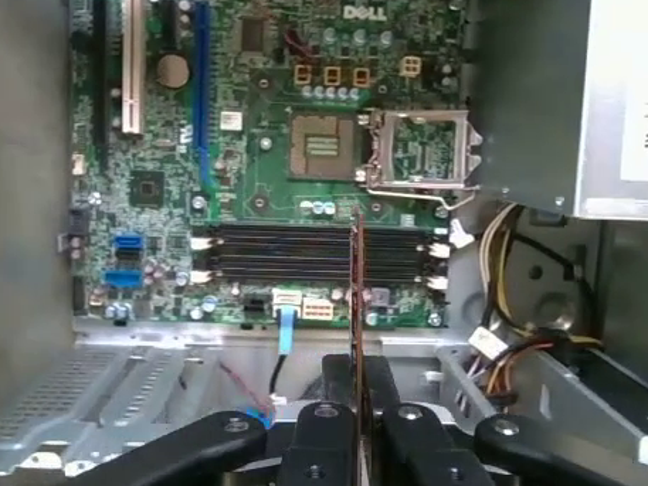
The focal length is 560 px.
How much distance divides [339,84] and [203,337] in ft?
0.63

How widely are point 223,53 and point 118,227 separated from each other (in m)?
0.13

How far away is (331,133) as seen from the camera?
1.159 ft

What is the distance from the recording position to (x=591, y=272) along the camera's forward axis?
38.9cm

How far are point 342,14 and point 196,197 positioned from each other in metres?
0.15

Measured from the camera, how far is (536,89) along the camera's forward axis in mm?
260

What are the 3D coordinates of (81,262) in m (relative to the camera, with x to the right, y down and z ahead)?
(-0.156, 0.013, 0.358)

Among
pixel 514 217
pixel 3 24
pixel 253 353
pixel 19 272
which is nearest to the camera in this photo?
pixel 3 24

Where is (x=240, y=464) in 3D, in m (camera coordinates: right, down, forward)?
(-0.015, 0.041, 0.104)

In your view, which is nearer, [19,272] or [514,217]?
[19,272]

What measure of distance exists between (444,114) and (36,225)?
0.25 meters

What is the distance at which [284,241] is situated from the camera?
1.181 feet

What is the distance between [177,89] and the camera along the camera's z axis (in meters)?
0.35

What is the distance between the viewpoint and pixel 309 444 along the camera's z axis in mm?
103

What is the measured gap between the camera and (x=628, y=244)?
1.165 ft

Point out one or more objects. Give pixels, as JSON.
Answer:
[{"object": "ram", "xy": [355, 278]}]

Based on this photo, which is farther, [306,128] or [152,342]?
[152,342]

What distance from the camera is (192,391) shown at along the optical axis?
31.7 centimetres
